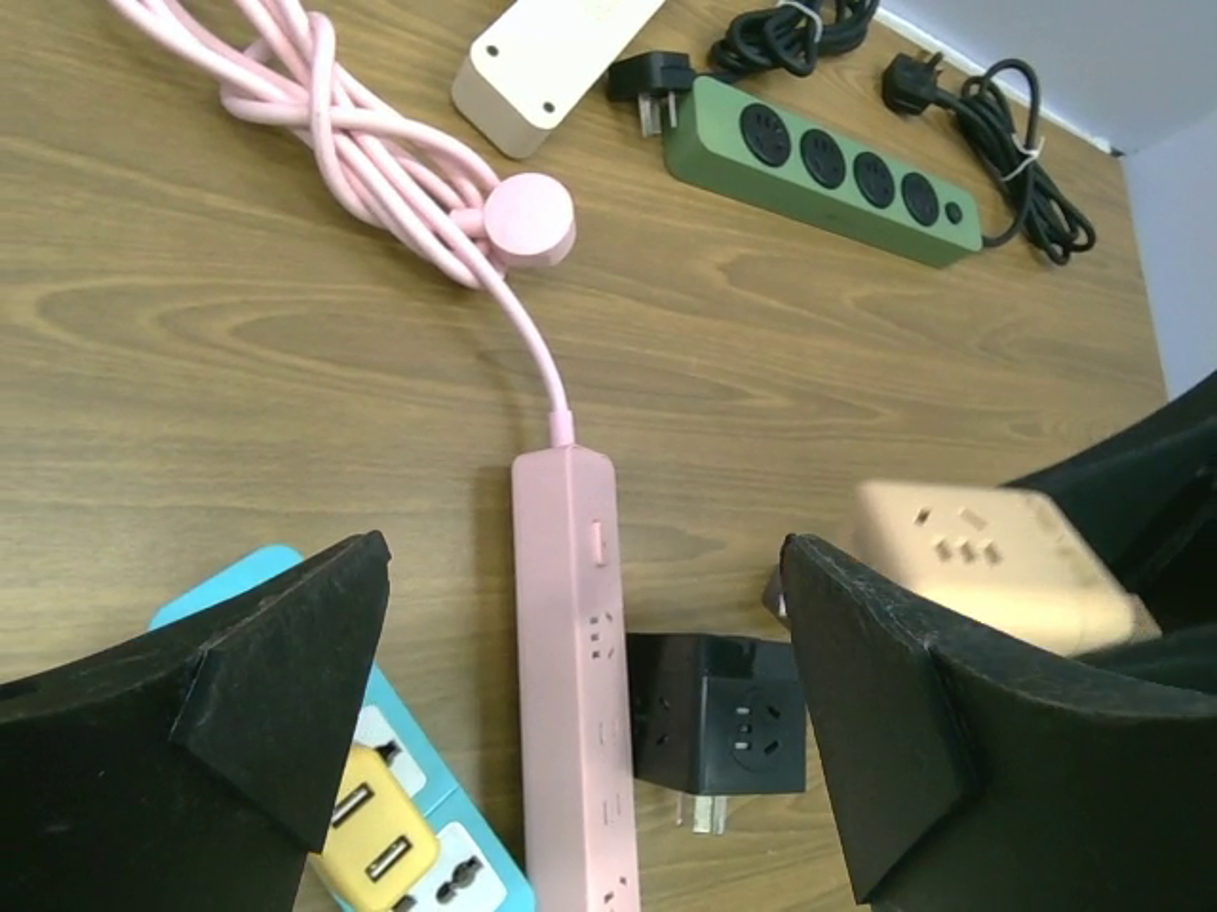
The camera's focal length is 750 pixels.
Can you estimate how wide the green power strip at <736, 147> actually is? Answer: 54 millimeters.
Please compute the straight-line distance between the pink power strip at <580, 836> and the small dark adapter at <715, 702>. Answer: 67 millimeters.
